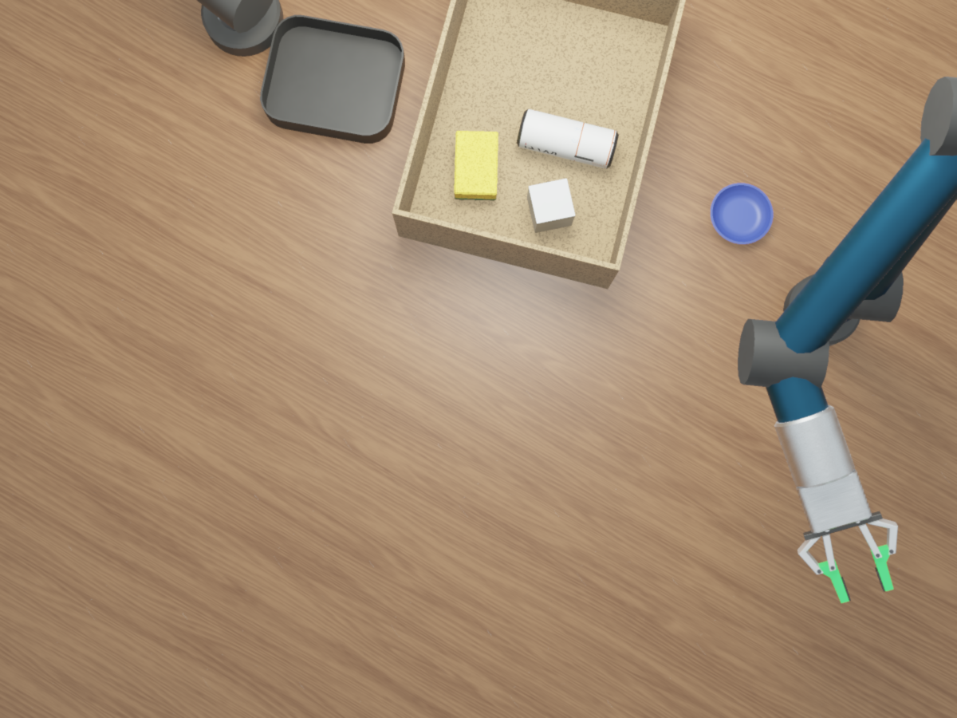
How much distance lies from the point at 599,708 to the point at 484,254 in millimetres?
624

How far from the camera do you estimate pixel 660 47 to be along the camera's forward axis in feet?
5.069

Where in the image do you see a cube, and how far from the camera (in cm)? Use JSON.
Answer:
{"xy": [550, 206], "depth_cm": 145.9}

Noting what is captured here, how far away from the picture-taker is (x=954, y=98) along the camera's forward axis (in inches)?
39.57

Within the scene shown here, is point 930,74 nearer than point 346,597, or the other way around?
point 346,597

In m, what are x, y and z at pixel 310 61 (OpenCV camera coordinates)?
(-0.239, -0.423, 1.541)

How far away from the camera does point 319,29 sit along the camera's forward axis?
1547mm

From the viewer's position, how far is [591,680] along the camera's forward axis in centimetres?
142.9

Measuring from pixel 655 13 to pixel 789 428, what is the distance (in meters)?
0.660

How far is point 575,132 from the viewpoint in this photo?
147.3cm

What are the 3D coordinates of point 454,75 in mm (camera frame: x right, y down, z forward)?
(-35, -403, 1538)

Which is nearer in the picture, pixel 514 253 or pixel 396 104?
pixel 514 253

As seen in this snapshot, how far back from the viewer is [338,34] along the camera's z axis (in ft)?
5.073

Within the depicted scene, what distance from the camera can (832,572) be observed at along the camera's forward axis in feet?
3.967

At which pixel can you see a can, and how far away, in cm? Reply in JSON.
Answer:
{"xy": [567, 139], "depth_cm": 147.3}

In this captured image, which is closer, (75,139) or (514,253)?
(514,253)

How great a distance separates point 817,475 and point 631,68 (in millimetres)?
667

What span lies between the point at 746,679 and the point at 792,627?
9.2 cm

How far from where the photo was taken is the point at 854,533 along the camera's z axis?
4.776 feet
